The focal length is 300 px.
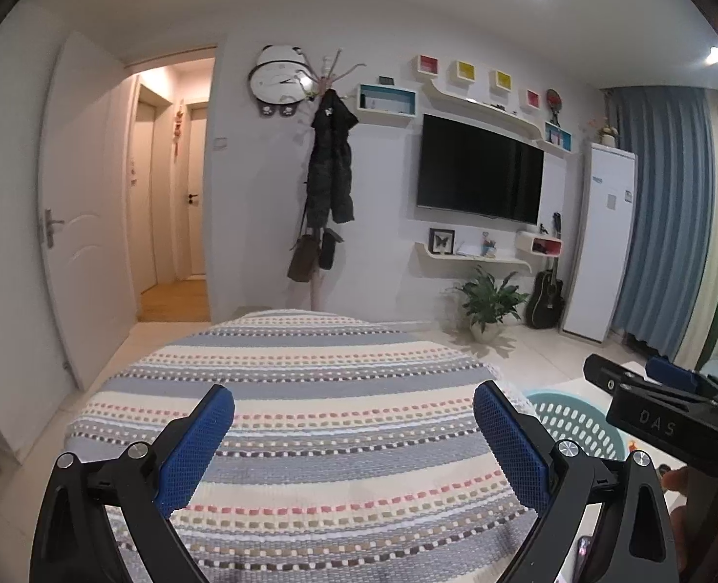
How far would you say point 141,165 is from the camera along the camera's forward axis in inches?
88.22

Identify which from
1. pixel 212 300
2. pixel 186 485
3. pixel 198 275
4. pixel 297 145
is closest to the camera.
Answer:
pixel 186 485

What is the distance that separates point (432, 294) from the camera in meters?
2.131

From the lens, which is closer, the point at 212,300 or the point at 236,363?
the point at 236,363

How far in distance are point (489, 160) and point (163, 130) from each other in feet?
10.214

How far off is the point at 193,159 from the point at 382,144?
2.305 m

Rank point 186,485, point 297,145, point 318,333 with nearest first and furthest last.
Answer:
point 186,485, point 318,333, point 297,145

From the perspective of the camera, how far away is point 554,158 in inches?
76.97

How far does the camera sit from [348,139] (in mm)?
1674

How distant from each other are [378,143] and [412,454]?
1.806m

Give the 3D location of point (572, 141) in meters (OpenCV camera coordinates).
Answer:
(1.896, -1.356, 1.928)

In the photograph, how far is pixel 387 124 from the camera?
167.3 centimetres

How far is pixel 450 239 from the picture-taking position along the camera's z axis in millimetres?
1991

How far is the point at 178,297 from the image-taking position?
2483mm

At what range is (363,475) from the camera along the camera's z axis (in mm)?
249

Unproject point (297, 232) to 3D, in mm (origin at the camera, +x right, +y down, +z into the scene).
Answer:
(-378, -363, 1802)

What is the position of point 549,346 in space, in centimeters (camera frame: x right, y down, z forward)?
(152.3, 42.2, 202.3)

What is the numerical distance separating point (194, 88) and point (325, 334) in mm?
3390

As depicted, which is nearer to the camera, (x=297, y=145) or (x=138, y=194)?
(x=297, y=145)

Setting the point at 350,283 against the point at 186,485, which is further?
the point at 350,283

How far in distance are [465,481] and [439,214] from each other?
189.7cm

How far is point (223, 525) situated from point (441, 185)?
1.979m

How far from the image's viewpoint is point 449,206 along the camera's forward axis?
1880 millimetres
